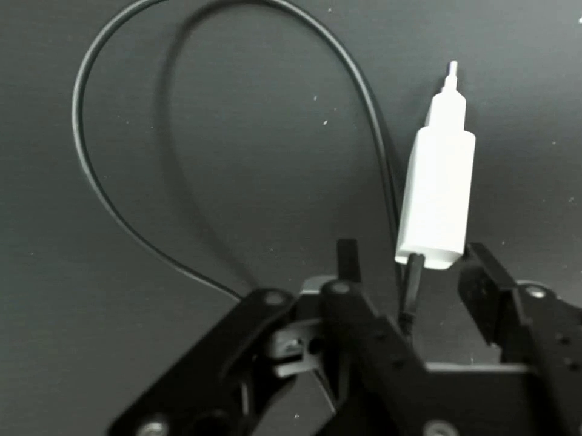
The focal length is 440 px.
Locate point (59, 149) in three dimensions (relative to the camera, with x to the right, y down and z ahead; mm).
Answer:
(-144, -43, 294)

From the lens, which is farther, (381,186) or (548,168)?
(381,186)

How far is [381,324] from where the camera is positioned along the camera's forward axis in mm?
100

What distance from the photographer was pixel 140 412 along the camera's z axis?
0.272 ft

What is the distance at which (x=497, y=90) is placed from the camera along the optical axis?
0.198 meters

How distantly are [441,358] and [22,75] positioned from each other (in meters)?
0.302

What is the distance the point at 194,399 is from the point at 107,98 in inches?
9.01

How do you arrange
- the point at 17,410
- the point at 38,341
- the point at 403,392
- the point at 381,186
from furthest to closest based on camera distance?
the point at 17,410
the point at 38,341
the point at 381,186
the point at 403,392

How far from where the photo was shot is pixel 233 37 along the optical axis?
23.2 cm

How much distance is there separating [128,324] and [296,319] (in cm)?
24.9

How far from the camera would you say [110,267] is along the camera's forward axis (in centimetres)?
31.8

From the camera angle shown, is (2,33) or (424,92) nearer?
(424,92)

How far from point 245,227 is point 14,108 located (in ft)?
0.532

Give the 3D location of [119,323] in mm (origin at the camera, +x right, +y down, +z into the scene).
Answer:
(-123, 77, 335)

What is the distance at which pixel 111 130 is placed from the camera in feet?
0.908

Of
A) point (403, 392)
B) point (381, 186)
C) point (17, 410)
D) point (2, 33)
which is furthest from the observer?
point (17, 410)

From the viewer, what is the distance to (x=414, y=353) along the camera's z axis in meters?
0.090

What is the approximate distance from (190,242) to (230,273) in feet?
0.105

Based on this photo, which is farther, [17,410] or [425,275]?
[17,410]

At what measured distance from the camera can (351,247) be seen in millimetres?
157

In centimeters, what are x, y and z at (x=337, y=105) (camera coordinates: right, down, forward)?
(2.4, -5.8, 22.7)

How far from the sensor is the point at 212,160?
0.262 m
